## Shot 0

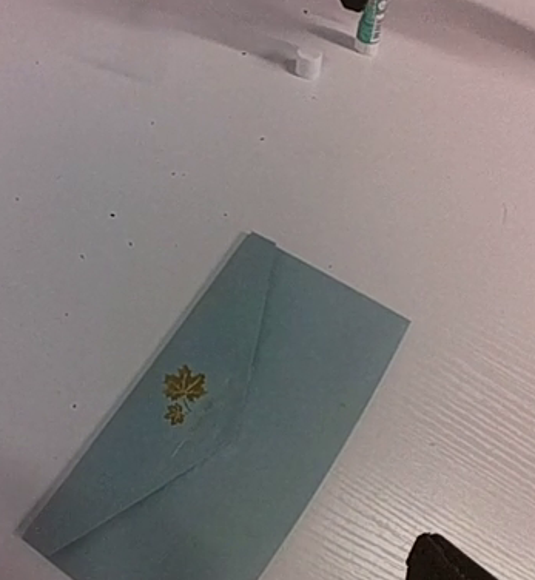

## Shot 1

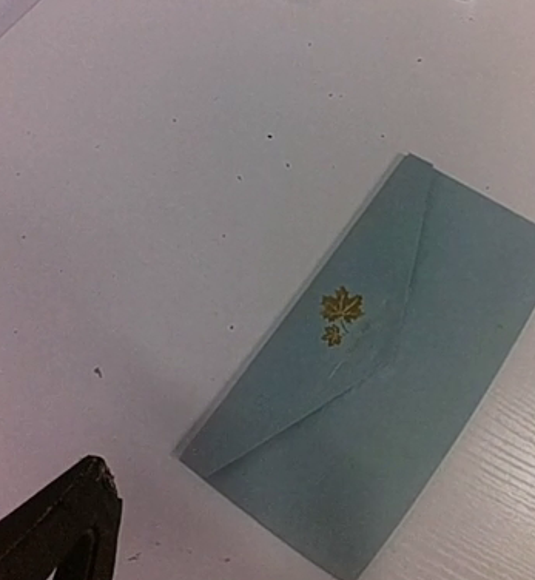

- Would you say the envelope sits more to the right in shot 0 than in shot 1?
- no
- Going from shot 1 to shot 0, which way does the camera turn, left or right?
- right
